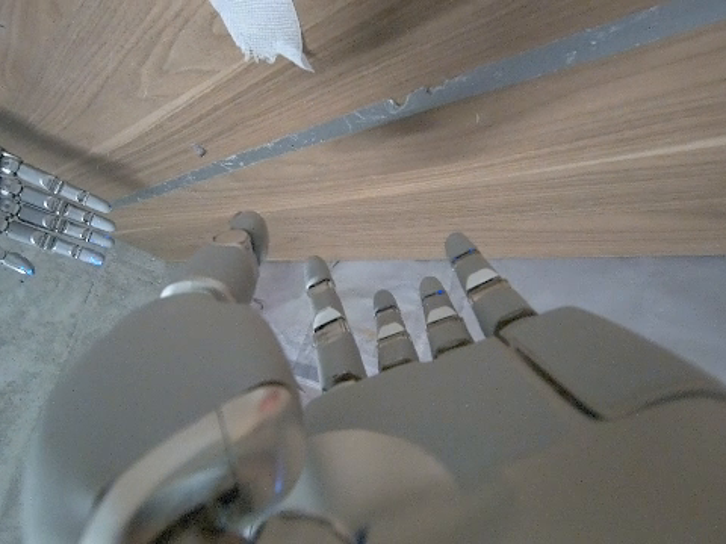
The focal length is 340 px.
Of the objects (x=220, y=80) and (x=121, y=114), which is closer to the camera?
(x=220, y=80)

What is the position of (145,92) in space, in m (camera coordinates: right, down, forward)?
(-0.195, -0.147, 0.297)

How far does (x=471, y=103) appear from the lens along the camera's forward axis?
0.238 m

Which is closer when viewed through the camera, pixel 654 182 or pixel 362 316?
pixel 654 182

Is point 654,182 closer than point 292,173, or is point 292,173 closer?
point 654,182

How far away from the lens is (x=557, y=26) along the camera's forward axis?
184 millimetres

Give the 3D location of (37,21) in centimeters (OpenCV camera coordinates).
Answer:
(-24.7, -17.4, 24.9)

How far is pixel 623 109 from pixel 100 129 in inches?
18.91

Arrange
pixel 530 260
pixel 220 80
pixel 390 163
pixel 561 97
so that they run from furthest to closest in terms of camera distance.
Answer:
pixel 530 260 → pixel 390 163 → pixel 220 80 → pixel 561 97

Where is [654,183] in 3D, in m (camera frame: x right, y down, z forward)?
(0.225, -0.063, 0.272)

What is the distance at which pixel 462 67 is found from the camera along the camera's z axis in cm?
21.5

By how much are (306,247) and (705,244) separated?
48.2 centimetres

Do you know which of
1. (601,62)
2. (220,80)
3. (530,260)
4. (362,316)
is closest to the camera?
(601,62)

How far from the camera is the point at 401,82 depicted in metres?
0.234

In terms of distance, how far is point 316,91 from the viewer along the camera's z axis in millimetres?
256

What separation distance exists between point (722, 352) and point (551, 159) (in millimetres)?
234

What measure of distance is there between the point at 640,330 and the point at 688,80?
235 mm

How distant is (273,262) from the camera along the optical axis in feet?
2.249

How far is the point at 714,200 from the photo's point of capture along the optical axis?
10.85 inches

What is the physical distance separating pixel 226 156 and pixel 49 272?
660mm

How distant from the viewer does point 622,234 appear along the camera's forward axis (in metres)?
0.343

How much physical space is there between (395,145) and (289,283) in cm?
39.7

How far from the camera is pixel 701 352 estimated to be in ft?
1.052
